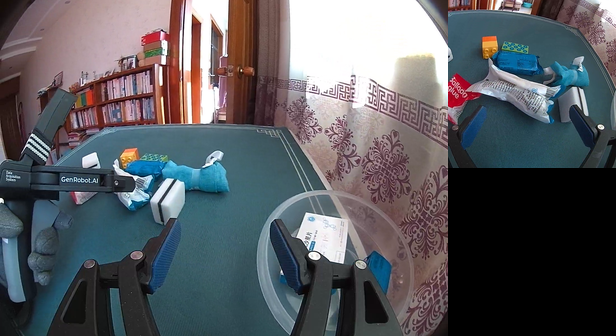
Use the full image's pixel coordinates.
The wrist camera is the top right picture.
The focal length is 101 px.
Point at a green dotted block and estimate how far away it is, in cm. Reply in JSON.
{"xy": [515, 47], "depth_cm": 22.3}
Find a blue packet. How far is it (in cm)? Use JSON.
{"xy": [517, 64], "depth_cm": 18.5}
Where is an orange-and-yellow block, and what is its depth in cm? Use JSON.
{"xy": [489, 46], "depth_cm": 18.1}
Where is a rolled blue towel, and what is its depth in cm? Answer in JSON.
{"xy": [570, 74], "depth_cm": 18.1}
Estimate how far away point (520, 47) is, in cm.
22.5
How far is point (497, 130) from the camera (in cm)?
12.9
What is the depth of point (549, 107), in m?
0.149
